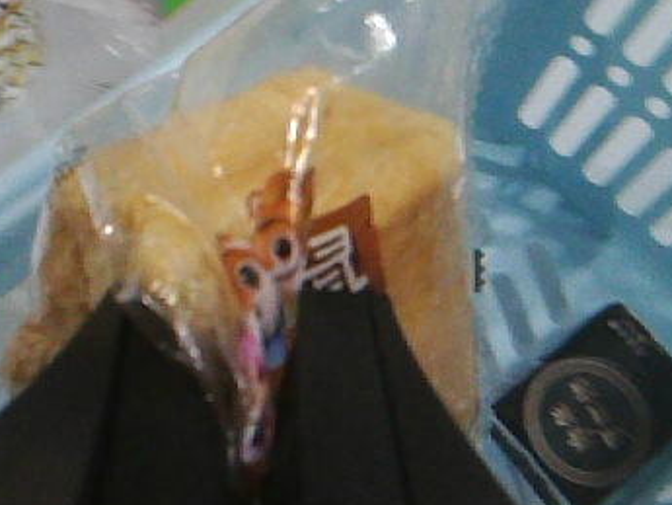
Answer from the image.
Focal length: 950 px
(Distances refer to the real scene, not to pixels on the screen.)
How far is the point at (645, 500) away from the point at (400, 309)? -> 29.4 centimetres
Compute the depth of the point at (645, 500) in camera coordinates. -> 39.4 centimetres
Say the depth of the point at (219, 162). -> 12.3 centimetres
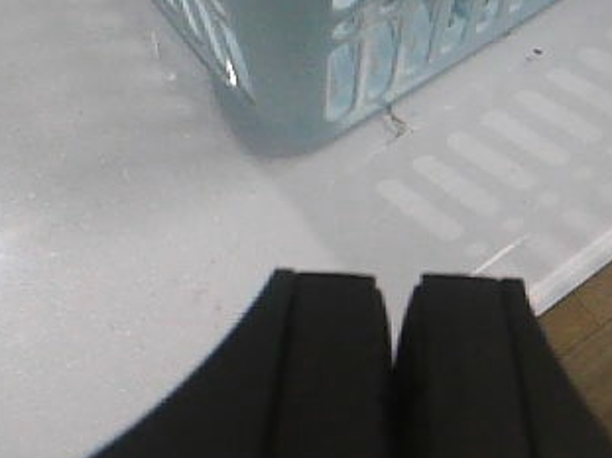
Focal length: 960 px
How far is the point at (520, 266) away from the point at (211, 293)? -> 12.2 centimetres
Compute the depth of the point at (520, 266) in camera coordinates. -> 38.2 centimetres
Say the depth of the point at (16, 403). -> 36.9 centimetres
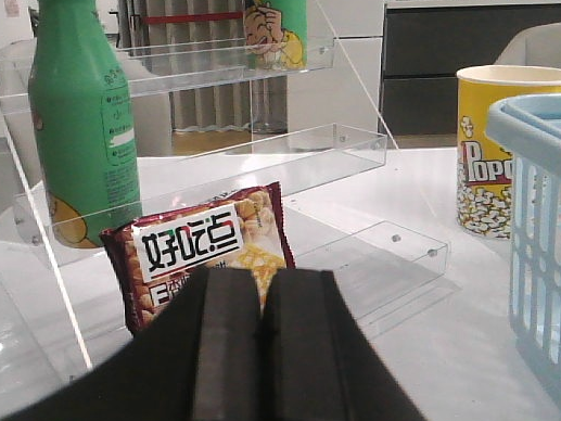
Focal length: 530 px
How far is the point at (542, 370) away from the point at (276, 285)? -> 35.2 centimetres
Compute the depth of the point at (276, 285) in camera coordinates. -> 10.5 centimetres
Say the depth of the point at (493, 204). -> 59.1 centimetres
